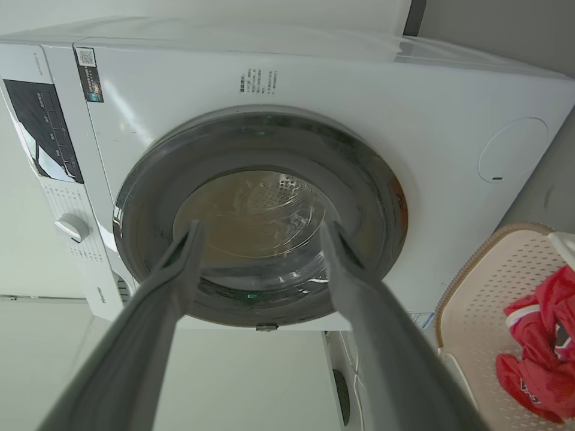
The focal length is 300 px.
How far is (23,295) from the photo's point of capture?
132.0 cm

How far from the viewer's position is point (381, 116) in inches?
16.85

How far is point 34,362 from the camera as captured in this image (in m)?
1.10

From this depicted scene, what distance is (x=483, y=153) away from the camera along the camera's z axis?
48.8 centimetres

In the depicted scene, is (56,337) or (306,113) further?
(56,337)

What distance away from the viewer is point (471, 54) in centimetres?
56.9

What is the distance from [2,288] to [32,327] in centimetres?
28.8

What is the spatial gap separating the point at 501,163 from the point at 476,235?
6.23 inches

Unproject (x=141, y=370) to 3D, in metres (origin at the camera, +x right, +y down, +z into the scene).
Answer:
(-0.032, 0.034, 0.061)

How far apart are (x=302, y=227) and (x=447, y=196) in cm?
26.0

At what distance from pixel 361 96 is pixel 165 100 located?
26.2cm

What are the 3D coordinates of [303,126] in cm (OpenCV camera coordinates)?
(1.9, -11.3, 37.5)

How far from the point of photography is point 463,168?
50.1 cm

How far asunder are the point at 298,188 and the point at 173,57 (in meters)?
0.29

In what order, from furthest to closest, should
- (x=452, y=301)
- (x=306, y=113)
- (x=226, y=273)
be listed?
(x=226, y=273) → (x=452, y=301) → (x=306, y=113)

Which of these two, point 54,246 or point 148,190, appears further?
point 54,246

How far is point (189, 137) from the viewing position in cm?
35.8

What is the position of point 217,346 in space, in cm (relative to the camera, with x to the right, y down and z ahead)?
(-33.5, 61.9, 137.5)

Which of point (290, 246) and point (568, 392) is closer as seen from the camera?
point (568, 392)

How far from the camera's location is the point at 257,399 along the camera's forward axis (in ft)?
4.04

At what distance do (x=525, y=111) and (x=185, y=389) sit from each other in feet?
4.60

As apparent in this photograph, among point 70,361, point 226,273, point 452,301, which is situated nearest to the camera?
point 452,301

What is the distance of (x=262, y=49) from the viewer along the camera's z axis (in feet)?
1.23
